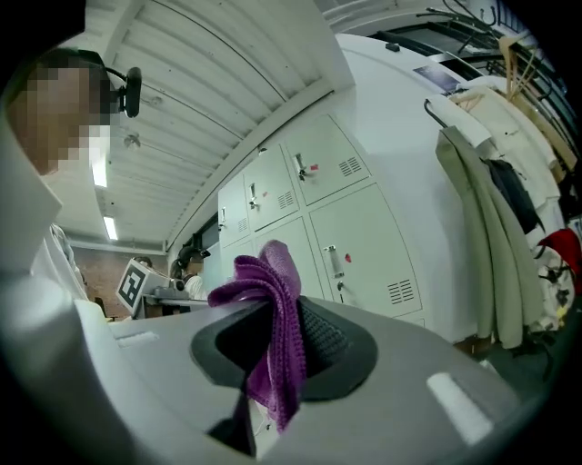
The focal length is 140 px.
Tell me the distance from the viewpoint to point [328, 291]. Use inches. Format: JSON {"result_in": 17.2}
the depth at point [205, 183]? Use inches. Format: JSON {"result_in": 83.5}
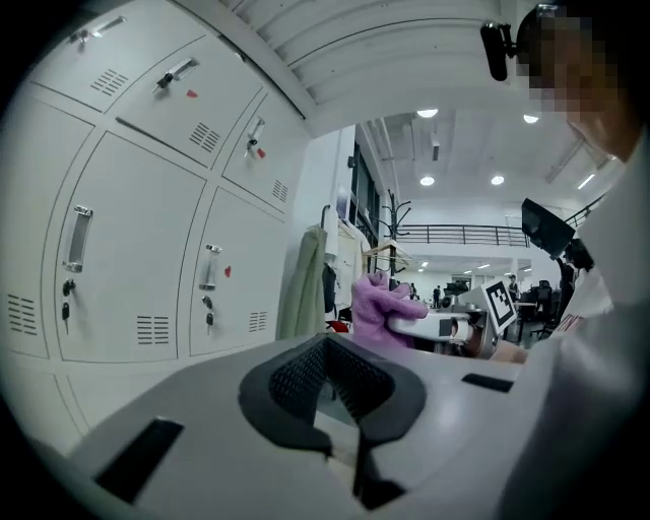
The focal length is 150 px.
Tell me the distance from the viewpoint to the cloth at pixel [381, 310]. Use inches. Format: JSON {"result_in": 6.2}
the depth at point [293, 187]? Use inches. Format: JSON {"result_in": 22.6}
